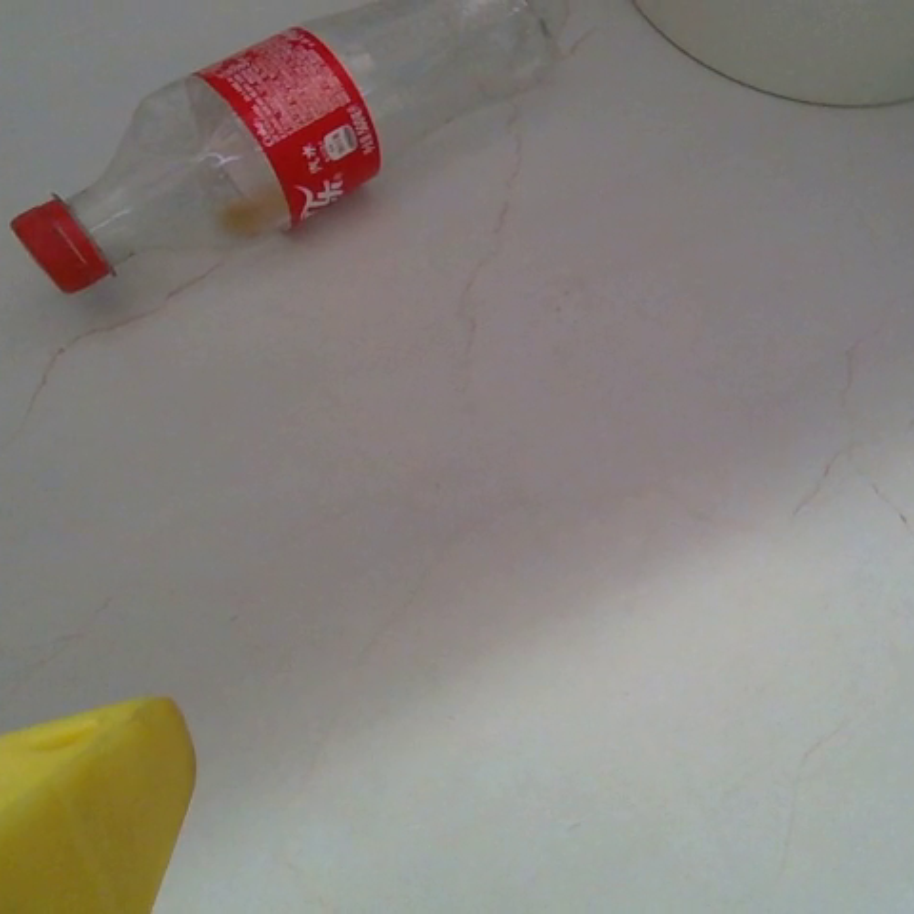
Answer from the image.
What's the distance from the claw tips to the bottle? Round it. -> Around 25 cm, I'd say.
